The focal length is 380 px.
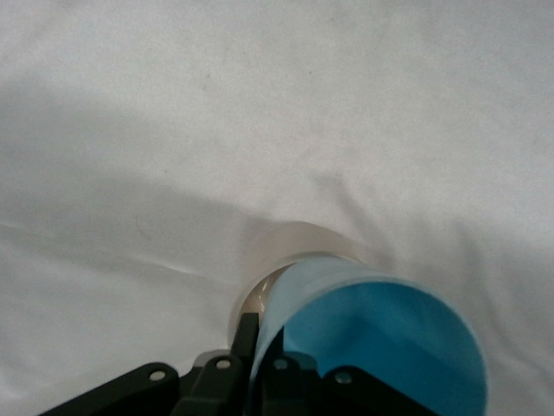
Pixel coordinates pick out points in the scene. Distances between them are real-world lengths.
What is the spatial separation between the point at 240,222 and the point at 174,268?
5.9cm

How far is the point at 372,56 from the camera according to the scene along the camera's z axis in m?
0.254

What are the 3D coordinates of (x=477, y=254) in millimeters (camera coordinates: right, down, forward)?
(152, 35, 282)

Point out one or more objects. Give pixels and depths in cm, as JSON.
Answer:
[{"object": "white mug", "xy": [285, 246], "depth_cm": 27.0}, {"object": "blue cup", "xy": [380, 341], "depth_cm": 18.4}]

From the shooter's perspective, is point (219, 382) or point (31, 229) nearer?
point (219, 382)

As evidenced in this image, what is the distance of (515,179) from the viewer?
272 millimetres

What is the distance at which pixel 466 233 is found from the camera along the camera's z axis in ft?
0.914

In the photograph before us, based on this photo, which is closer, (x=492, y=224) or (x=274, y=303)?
(x=274, y=303)

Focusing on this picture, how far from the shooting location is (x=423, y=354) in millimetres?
166

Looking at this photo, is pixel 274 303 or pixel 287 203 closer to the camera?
pixel 274 303

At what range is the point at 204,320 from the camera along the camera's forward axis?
0.934 feet

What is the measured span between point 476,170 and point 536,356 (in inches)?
6.31

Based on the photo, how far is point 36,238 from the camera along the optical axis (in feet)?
0.882

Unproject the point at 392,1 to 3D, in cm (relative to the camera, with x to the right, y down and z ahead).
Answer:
(7.8, -13.8, 24.8)

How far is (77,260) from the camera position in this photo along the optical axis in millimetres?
273

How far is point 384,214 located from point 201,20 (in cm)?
18.3

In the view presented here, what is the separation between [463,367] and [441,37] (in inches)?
8.35

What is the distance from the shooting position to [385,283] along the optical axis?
0.192m
